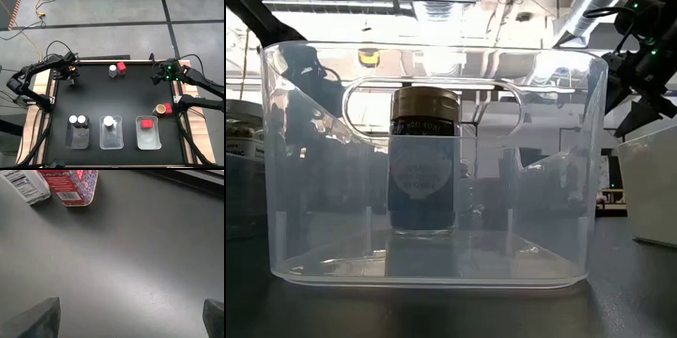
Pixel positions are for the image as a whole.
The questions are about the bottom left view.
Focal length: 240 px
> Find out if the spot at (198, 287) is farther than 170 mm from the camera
Yes.
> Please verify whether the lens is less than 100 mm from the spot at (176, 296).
No.
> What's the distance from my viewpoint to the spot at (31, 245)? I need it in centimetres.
34.8 cm.
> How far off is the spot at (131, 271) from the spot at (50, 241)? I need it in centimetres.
12.9 cm.
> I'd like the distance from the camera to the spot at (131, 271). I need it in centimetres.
29.4 cm.
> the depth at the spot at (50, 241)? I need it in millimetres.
343 mm.
